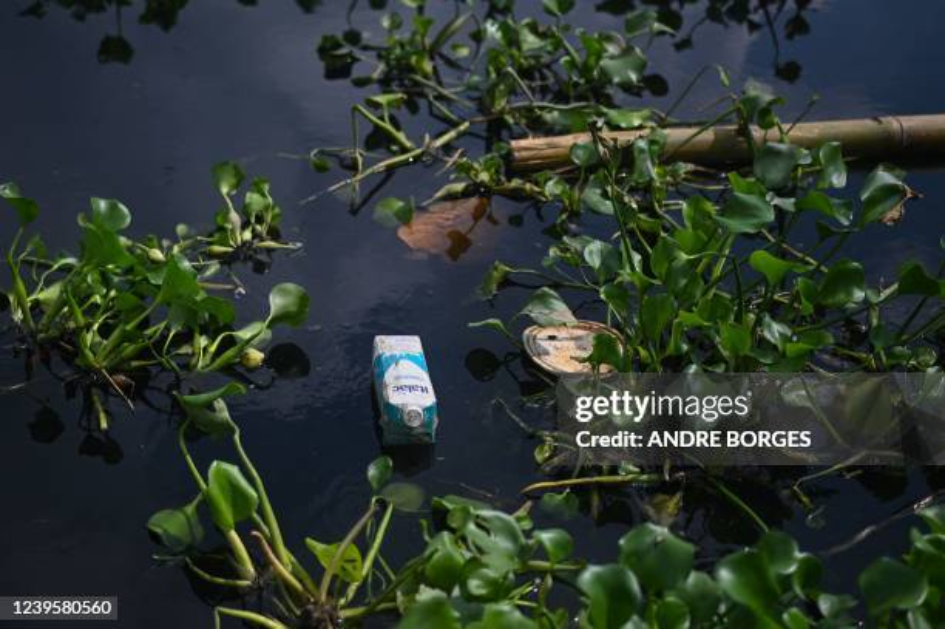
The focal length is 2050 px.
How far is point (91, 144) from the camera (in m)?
3.88
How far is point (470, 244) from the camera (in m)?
3.67
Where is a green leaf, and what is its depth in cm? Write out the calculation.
Position in the image: (657, 557)
Edges: (623, 537), (687, 575)
Size in pixels = √((687 - 623)² + (575 - 537)²) = 74 px
Physical size ≈ 9.7 cm
Depth = focal length · physical size / size in pixels = 2050 · 9.7 / 74 = 268.7 cm
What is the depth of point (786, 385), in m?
3.12
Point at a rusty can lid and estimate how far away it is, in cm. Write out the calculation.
Position in the image: (565, 346)
Edges: (525, 348), (619, 339)
Size in pixels = √((619 - 525)² + (348 - 339)²) = 94 px
Physical size ≈ 15.5 cm
Depth = focal length · physical size / size in pixels = 2050 · 15.5 / 94 = 338.0 cm
